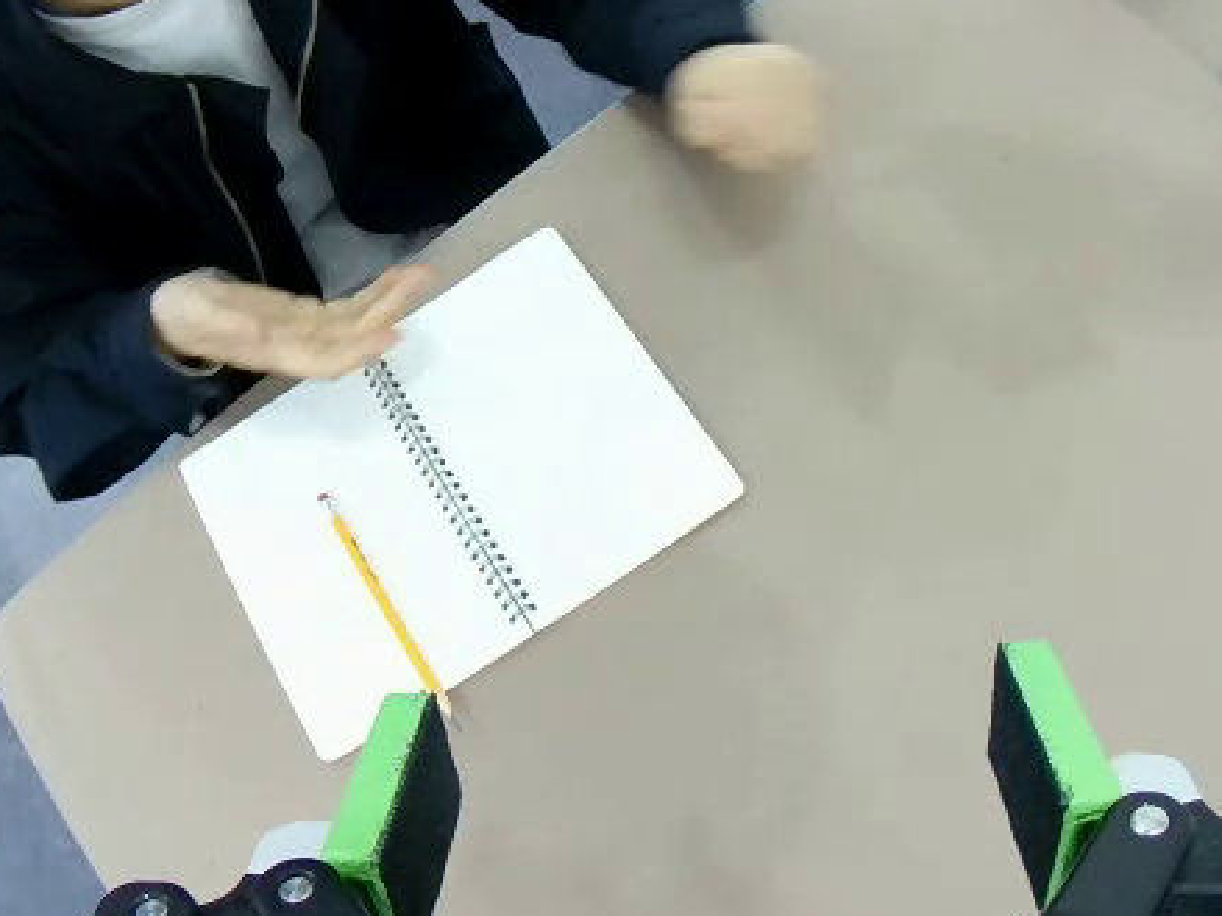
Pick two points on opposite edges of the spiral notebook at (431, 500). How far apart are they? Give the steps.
Real span ≈ 28.2 cm
Opposite edges: (248, 619), (650, 359)
Span in the image = √((650 − 248)² + (619 − 359)²) = 479 px
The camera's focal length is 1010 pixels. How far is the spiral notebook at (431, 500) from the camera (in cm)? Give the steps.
Distance from the camera = focal length × real span / span in the image = 1010 × 28.2 / 479 = 59.5 cm
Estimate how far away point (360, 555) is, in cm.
55.8
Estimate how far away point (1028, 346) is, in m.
0.57
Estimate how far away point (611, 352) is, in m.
0.59
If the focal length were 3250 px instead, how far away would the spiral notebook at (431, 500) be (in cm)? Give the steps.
Distance from the camera = focal length × real span / span in the image = 3250 × 28.2 / 479 = 191.3 cm
